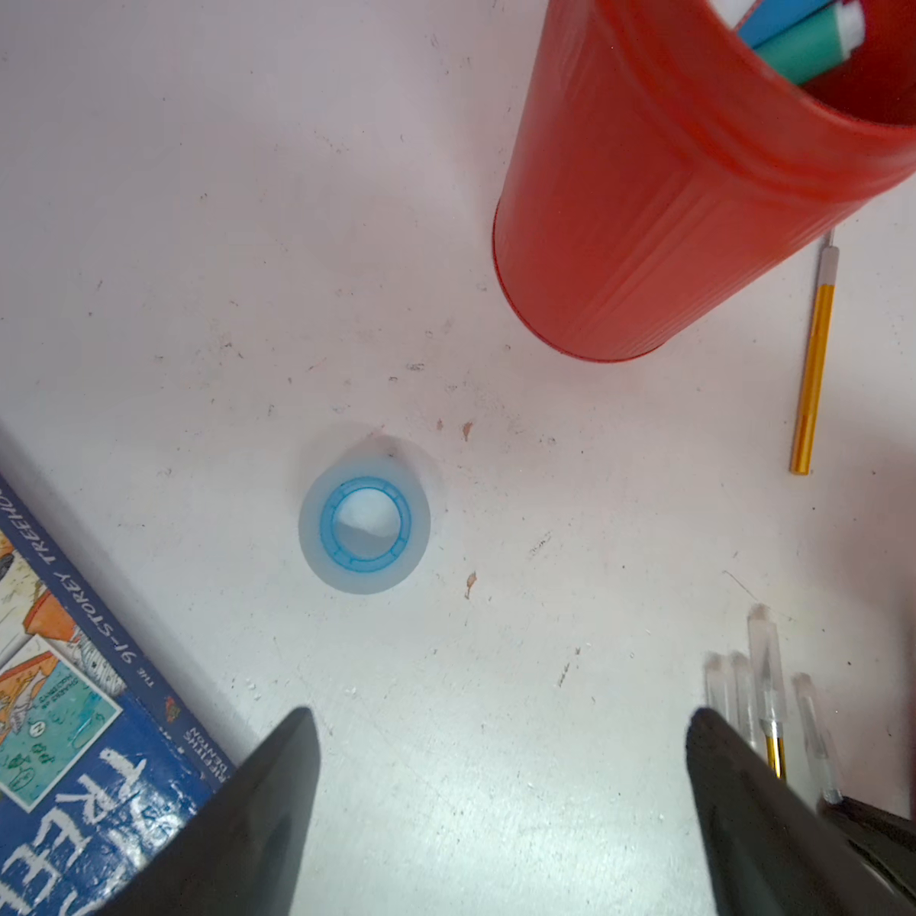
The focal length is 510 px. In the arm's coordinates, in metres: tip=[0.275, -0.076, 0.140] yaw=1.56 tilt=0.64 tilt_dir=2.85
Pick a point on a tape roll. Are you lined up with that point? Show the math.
Tape roll: pixel (362, 524)
Going straight down, the gripper lands at: (439, 623)
Gap right in the image: about -0.032 m
Gap up in the image: about 0.039 m
Image right, in the arm's axes = (cos(yaw), sin(yaw)) = (cos(1.56), sin(1.56)) = (0.011, 1.000)
Image up, in the arm's axes = (-sin(yaw), cos(yaw)) = (-1.000, 0.011)
Move = gap right * image right + gap up * image up = -0.032 * (0.011, 1.000) + 0.039 * (-1.000, 0.011) = (-0.039, -0.032) m
Goal = tip + move = (0.275, -0.076) + (-0.039, -0.032) = (0.236, -0.108) m
Length of the move = sqrt((-0.039)^2 + (-0.032)^2) = 0.050 m
Lined up (within 0.02 m)? 0.050 >= 0.02, so no
